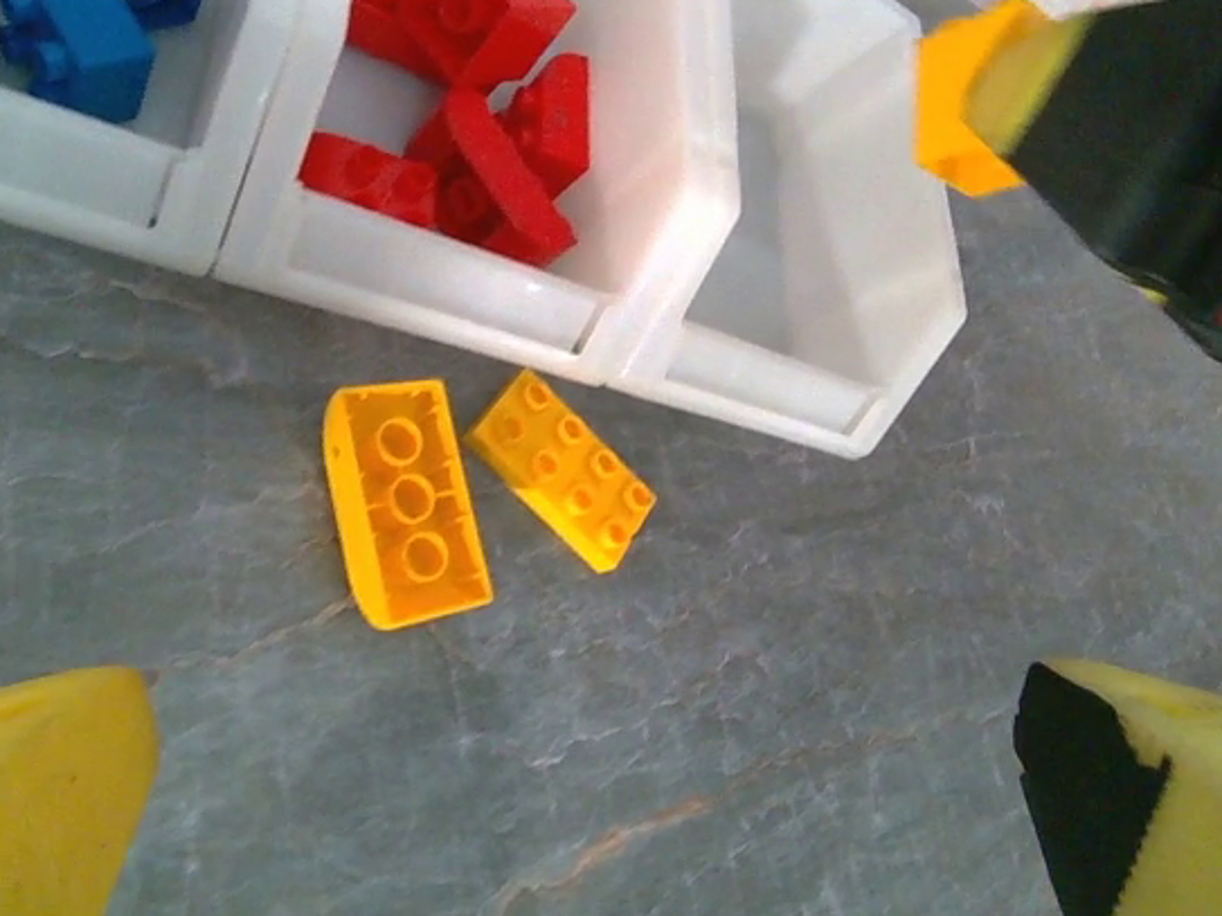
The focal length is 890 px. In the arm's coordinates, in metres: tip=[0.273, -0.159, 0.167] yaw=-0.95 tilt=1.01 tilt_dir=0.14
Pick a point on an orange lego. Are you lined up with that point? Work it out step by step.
Orange lego: pixel (529, 437)
Going straight down, the gripper lands at: (207, 736)
Gap right in the image ~ 0.083 m
Gap up in the image ~ 0.089 m
Image right, in the arm's axes = (cos(yaw), sin(yaw)) = (cos(-0.95), sin(-0.95)) = (0.582, -0.813)
Image up, in the arm's axes = (-sin(yaw), cos(yaw)) = (0.813, 0.582)
Move = gap right * image right + gap up * image up = 0.083 * (0.582, -0.813) + 0.089 * (0.813, 0.582) = (0.121, -0.016) m
Target = tip + move = (0.273, -0.159) + (0.121, -0.016) = (0.394, -0.175) m
Distance to move = sqrt(0.121**2 + (-0.016)**2) = 0.122 m
Lined up (within 0.02 m)? 0.122 >= 0.02, so no
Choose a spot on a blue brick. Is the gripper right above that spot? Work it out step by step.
Blue brick: pixel (70, 32)
Going straight down, the gripper lands at: (207, 736)
Gap right in the image ~ -0.064 m
Gap up in the image ~ 0.158 m
Image right, in the arm's axes = (cos(yaw), sin(yaw)) = (cos(-0.95), sin(-0.95)) = (0.582, -0.813)
Image up, in the arm's axes = (-sin(yaw), cos(yaw)) = (0.813, 0.582)
Move = gap right * image right + gap up * image up = -0.064 * (0.582, -0.813) + 0.158 * (0.813, 0.582) = (0.091, 0.144) m
Target = tip + move = (0.273, -0.159) + (0.091, 0.144) = (0.364, -0.015) m
Distance to move = sqrt(0.091**2 + 0.144**2) = 0.170 m
Lined up (within 0.02 m)? 0.170 >= 0.02, so no
